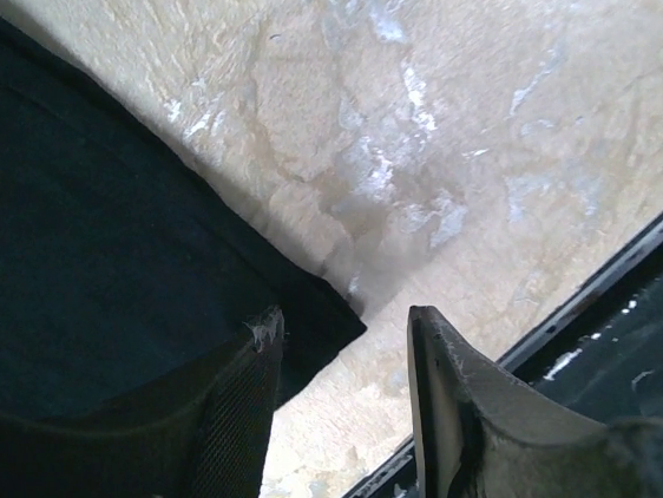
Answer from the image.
left/right shift for the cloth near (52, 238) - 8 centimetres to the left
the cloth near (52, 238) forward offset from the gripper tips along the gripper's axis - 1 centimetre
